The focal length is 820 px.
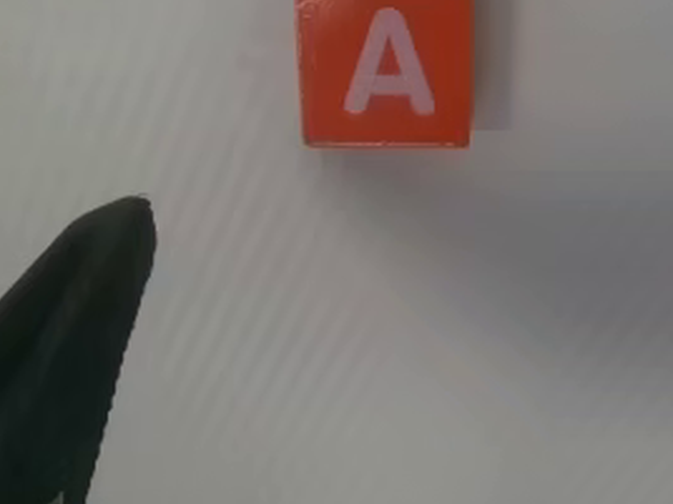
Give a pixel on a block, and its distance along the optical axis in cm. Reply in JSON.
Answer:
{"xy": [387, 56], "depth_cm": 14.1}

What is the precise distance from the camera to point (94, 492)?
207 millimetres

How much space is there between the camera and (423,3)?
13.7 cm

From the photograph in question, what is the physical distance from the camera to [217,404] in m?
0.192

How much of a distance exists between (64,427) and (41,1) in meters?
0.100

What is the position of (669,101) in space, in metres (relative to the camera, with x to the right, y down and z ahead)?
(0.063, -0.029, 0.151)

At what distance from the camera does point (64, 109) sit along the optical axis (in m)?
0.170

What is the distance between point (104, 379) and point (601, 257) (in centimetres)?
10.3

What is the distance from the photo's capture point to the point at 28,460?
0.282 feet

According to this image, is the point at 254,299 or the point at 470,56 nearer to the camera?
the point at 470,56

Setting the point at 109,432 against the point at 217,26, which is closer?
the point at 217,26

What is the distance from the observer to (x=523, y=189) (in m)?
0.162

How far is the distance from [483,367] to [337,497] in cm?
5.1

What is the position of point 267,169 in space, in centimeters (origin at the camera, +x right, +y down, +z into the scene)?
(-1.4, -1.7, 16.9)

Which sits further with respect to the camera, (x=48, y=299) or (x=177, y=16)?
(x=177, y=16)

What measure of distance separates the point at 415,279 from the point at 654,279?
49 millimetres

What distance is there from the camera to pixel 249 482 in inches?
7.85

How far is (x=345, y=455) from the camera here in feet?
0.630
